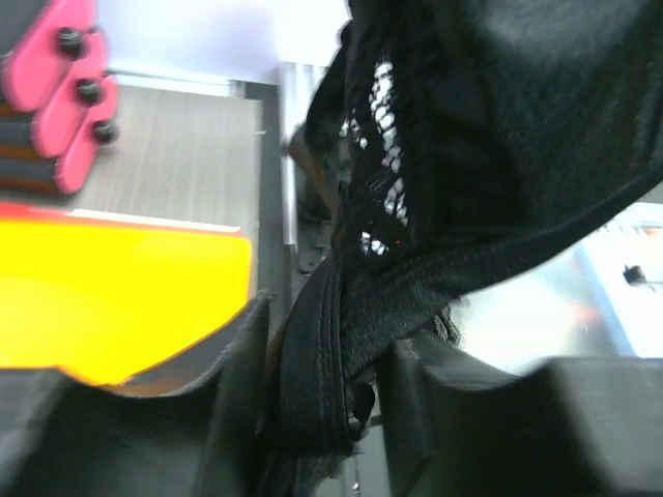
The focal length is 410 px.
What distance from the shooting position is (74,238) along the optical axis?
16.97 inches

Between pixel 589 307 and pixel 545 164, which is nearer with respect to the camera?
pixel 545 164

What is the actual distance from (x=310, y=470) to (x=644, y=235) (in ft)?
2.591

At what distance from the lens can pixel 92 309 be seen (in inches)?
15.33

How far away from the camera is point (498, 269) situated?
103 mm

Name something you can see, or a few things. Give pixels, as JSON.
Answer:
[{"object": "bunched band", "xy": [311, 363]}]

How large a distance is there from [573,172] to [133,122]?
23.17 inches

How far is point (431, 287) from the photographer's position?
10.6 centimetres

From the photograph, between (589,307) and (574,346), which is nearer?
(574,346)

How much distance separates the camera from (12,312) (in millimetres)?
374

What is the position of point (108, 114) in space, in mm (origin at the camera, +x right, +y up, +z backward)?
(-280, 171, -504)

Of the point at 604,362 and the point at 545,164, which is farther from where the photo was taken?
the point at 545,164

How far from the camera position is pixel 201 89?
2.136ft

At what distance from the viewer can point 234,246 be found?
46.9 centimetres

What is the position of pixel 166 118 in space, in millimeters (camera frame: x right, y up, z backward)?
(-237, 188, -576)

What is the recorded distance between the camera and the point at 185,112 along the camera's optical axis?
592 mm

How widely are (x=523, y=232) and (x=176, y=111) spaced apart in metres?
0.592

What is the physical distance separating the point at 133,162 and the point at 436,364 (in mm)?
539
